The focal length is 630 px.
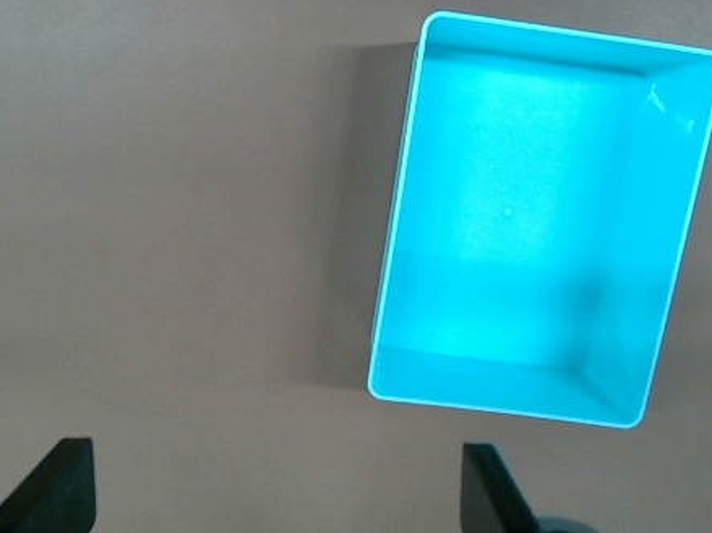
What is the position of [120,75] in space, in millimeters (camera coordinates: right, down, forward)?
(-221, -180, 568)

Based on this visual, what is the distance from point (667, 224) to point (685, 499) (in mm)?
335

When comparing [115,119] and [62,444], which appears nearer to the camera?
[62,444]

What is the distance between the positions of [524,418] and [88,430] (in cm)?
45.3

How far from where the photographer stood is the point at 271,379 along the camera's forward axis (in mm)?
646

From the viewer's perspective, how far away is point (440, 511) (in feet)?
2.265

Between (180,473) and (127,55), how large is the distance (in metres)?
0.428

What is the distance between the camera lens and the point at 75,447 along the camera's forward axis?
0.141 metres

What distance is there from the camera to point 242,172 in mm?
596

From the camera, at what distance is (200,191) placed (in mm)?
598

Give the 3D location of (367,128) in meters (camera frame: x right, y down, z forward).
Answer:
(0.010, -0.132, 0.593)

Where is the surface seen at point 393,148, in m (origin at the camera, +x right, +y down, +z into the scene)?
(0.035, -0.114, 0.599)

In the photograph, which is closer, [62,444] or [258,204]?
[62,444]

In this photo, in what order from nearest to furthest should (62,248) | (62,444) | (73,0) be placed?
(62,444) < (73,0) < (62,248)

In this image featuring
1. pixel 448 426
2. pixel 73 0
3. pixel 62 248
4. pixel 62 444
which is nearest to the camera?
pixel 62 444

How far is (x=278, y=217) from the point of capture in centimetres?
60.8

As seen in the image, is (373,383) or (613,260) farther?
(613,260)

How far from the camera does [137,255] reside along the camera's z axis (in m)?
0.609

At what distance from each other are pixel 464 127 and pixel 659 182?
179 mm

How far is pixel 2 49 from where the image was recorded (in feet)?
1.826

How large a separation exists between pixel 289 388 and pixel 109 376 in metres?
0.184

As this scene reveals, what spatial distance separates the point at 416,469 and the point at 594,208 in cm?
32.4

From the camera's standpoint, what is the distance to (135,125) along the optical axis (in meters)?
0.580
